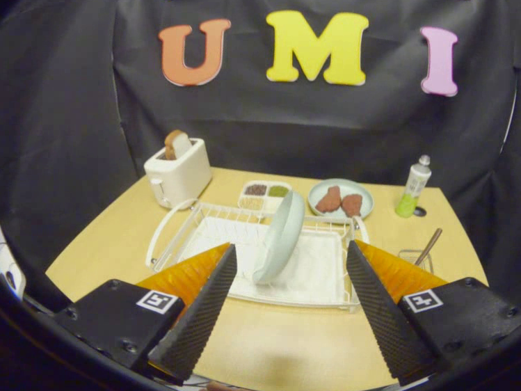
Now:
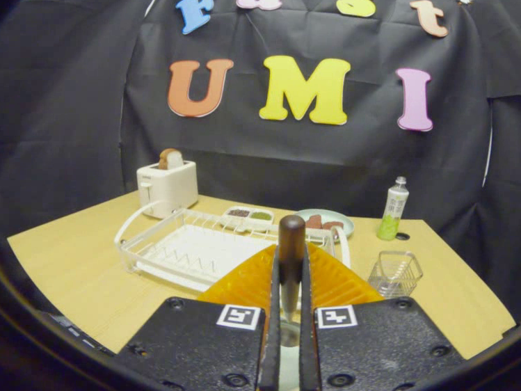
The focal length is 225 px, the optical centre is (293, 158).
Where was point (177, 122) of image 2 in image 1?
[177, 93]
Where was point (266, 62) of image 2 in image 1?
[269, 18]
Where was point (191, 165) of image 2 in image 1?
[200, 143]
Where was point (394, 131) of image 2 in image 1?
[416, 93]
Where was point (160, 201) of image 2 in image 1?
[174, 194]
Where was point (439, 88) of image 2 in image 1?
[466, 51]
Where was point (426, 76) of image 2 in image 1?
[453, 37]
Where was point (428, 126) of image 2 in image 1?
[452, 91]
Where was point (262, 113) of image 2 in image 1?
[270, 75]
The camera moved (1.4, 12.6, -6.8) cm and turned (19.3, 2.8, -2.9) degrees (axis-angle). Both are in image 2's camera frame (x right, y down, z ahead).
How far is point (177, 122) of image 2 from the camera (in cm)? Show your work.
Match in image 1: (177, 93)
Lens distortion: too large to triangulate
Depth ≈ 85.6 cm
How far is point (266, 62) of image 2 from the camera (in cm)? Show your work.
Match in image 1: (269, 18)
Lens distortion: too large to triangulate
Depth ≈ 82.2 cm
